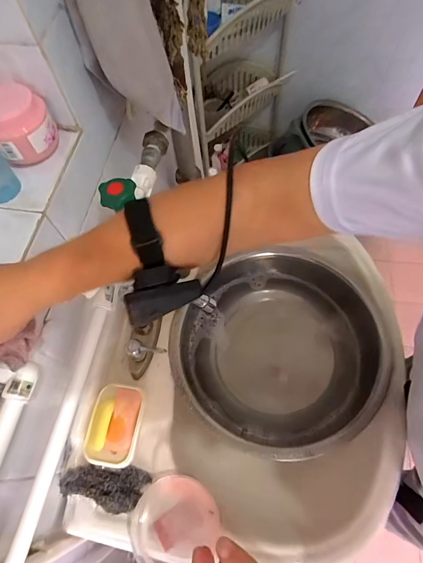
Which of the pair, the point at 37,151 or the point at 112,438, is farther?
the point at 112,438

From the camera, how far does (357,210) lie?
9.94 inches

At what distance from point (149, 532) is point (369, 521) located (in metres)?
0.331

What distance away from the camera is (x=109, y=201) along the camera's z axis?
1.554 ft

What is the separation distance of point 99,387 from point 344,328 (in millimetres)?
475

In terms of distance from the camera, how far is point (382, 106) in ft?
5.057

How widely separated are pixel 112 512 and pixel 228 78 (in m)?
1.454

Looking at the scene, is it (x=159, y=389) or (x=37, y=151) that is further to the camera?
(x=159, y=389)

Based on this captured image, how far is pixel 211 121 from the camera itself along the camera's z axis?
1.188 metres

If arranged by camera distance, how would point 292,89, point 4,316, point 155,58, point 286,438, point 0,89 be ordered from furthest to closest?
point 292,89 > point 286,438 > point 155,58 > point 0,89 > point 4,316

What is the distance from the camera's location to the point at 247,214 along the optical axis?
30.1 cm

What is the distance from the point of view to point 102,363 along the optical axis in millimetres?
612

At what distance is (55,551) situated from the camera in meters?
0.473

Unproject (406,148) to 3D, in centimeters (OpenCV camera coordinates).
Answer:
(12.7, -8.6, 21.8)

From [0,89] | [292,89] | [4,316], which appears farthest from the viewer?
[292,89]

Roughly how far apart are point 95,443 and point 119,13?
0.590m

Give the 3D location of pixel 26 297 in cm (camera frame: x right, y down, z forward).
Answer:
(-15.2, 1.3, 27.6)

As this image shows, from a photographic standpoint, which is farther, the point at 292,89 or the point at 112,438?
the point at 292,89

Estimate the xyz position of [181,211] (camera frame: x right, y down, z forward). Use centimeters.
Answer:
(-2.6, -6.1, 29.2)

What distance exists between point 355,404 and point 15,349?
1.777 ft

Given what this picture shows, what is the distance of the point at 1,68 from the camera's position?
1.338 feet

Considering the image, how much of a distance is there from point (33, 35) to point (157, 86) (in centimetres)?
18.3

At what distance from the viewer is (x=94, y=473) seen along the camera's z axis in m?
0.503
